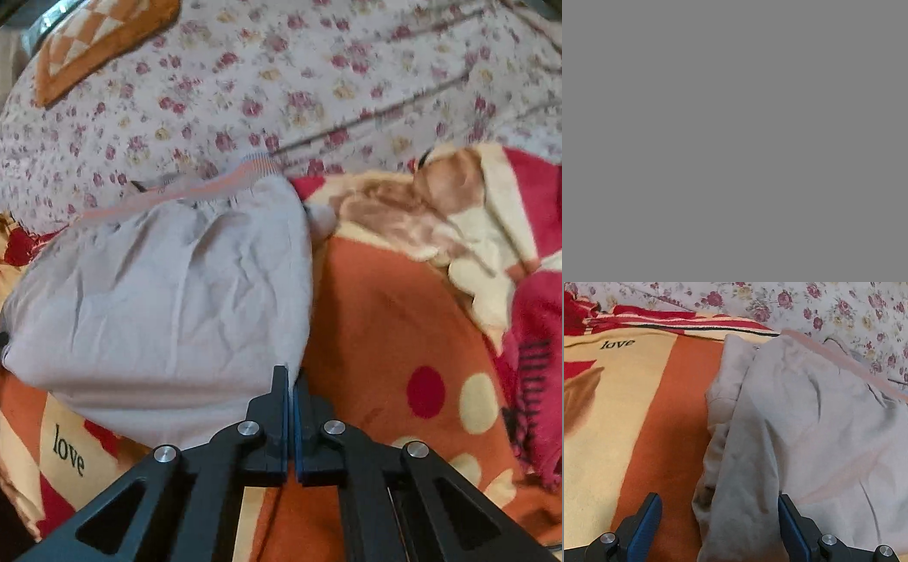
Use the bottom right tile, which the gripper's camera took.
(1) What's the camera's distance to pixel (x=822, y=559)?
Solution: About 6.3 centimetres.
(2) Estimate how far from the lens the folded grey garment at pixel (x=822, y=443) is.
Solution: About 14.1 centimetres.
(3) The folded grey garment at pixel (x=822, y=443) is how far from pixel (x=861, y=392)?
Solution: About 12.8 centimetres.
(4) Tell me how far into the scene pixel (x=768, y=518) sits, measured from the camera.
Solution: About 10.1 centimetres.
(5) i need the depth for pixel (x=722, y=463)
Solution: About 11.7 centimetres.
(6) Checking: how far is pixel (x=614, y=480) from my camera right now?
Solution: About 12.3 centimetres.
